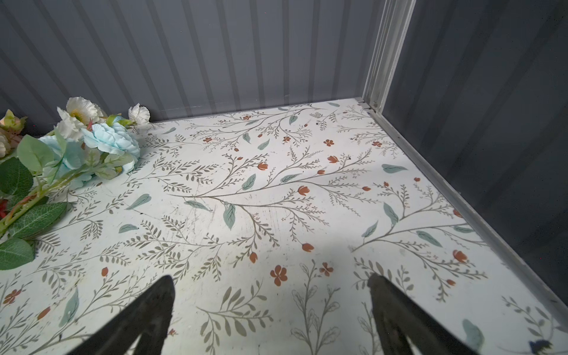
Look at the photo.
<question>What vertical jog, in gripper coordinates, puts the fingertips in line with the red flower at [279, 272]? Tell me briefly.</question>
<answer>Shift 0.081 meters down.</answer>
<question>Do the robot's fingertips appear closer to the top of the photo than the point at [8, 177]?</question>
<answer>No.</answer>
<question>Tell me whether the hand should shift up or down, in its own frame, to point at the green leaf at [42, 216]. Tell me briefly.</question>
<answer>It's down in the gripper's frame.</answer>
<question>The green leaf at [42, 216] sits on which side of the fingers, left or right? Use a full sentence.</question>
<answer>To grasp the green leaf at [42, 216], the jaws have to slide left.</answer>
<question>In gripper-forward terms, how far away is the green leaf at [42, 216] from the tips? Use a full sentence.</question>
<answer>The fingertips would draw even with the green leaf at [42, 216] after a forward move of 0.138 meters.</answer>
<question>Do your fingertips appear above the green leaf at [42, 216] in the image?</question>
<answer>No.</answer>
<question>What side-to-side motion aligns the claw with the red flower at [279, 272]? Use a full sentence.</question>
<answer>The left/right gap between the gripper fingers and the red flower at [279, 272] measures 0.007 meters to the right.</answer>
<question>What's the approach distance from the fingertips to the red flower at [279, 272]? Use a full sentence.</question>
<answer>The gripper's remaining advance to be level with the red flower at [279, 272] is 0.070 meters.</answer>
